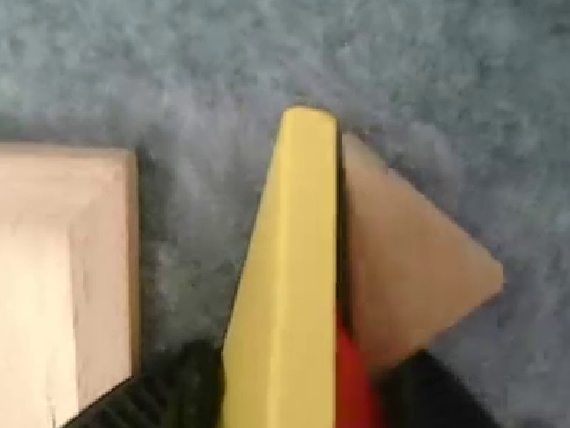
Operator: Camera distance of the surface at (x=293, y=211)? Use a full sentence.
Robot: The camera's distance to the surface at (x=293, y=211) comes out to 9.5 centimetres.
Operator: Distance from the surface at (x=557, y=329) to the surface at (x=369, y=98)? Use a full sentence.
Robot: Taking depth into account, the surface at (x=369, y=98) and the surface at (x=557, y=329) are 5.5 centimetres apart.
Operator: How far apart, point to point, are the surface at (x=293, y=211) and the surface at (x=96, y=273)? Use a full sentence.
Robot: Taking depth into account, the surface at (x=293, y=211) and the surface at (x=96, y=273) are 3.5 centimetres apart.
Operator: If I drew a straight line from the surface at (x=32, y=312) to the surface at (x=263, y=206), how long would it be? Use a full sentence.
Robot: The distance of the surface at (x=32, y=312) from the surface at (x=263, y=206) is about 4.6 centimetres.
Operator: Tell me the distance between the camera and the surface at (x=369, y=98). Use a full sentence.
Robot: The estimated depth of the surface at (x=369, y=98) from the camera is 10.9 centimetres.
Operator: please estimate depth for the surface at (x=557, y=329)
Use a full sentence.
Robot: The surface at (x=557, y=329) is at a depth of 12.1 centimetres.
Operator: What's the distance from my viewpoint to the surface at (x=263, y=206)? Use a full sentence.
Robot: The z-distance from the camera to the surface at (x=263, y=206) is 10.8 centimetres.
